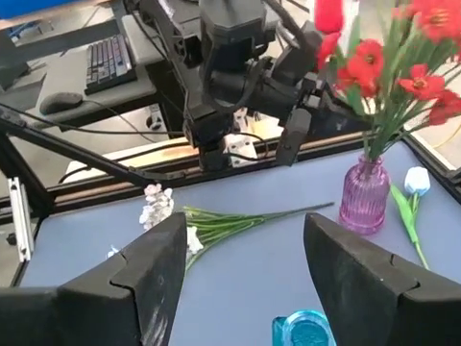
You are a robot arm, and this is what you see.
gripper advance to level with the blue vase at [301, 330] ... 11.4 centimetres
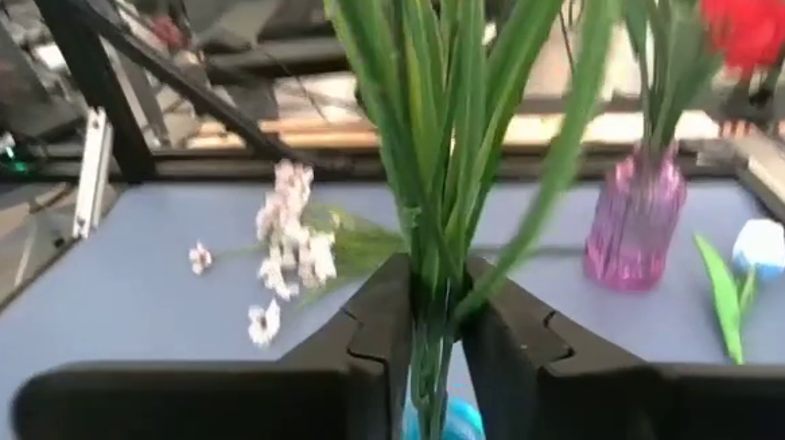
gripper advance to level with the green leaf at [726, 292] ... 19.3 centimetres
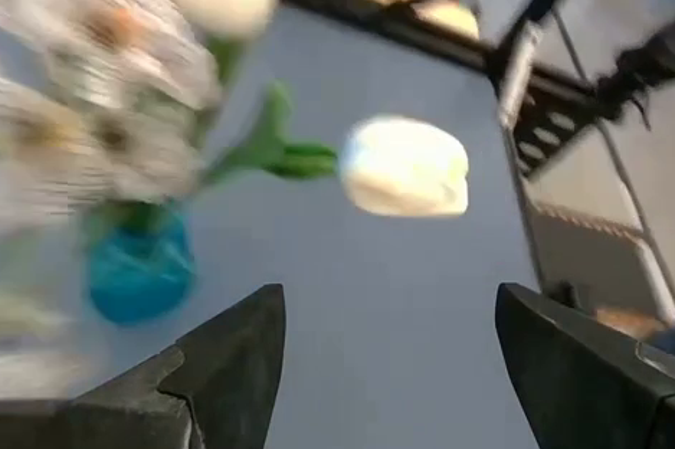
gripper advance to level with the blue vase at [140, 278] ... 17.2 centimetres
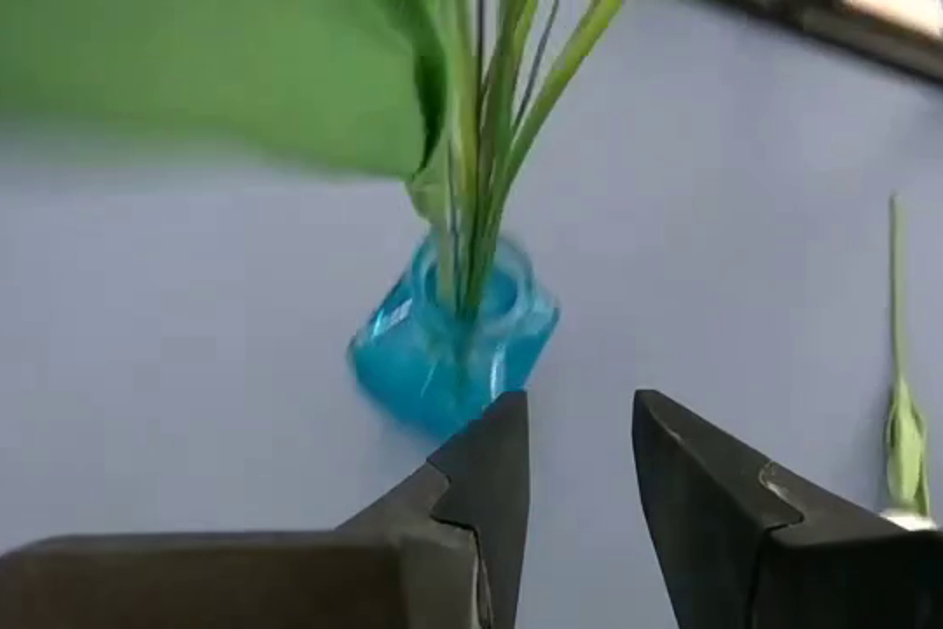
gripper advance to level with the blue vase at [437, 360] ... 9.2 centimetres
